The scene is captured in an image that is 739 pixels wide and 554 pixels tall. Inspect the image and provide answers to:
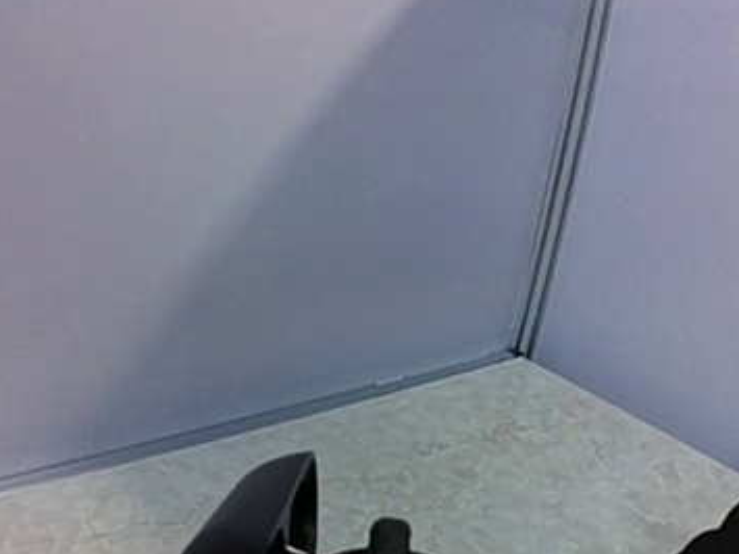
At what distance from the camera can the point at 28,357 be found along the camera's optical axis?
22.23 inches

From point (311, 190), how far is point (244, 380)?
0.696 ft

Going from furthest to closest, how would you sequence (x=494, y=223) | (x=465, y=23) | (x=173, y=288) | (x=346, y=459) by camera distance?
1. (x=494, y=223)
2. (x=465, y=23)
3. (x=346, y=459)
4. (x=173, y=288)

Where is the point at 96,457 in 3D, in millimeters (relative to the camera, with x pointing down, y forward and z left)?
(170, 635, 265)

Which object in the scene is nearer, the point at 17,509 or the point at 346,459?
the point at 17,509

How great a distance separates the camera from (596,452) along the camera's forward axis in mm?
781

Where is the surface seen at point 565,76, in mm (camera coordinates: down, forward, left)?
(-288, 955, -275)

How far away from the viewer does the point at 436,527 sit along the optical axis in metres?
0.61

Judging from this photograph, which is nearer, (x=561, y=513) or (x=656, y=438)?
(x=561, y=513)

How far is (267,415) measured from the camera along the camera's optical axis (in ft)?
2.51

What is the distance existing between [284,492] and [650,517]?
0.69 meters

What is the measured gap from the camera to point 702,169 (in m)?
0.86

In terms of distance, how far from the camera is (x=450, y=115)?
82.7 centimetres

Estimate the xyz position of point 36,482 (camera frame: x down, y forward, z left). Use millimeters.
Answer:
(179, 570, 300)

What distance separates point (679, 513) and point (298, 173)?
536 mm

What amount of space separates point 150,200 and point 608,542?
52.9 centimetres

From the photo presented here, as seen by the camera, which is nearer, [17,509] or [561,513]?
[17,509]

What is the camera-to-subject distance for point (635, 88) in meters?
0.92

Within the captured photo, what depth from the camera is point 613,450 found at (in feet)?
2.60

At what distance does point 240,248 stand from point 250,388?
163mm

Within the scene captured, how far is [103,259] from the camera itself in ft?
1.94

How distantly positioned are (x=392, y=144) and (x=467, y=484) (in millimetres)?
373

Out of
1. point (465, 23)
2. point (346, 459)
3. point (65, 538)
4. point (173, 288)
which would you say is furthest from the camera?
point (465, 23)
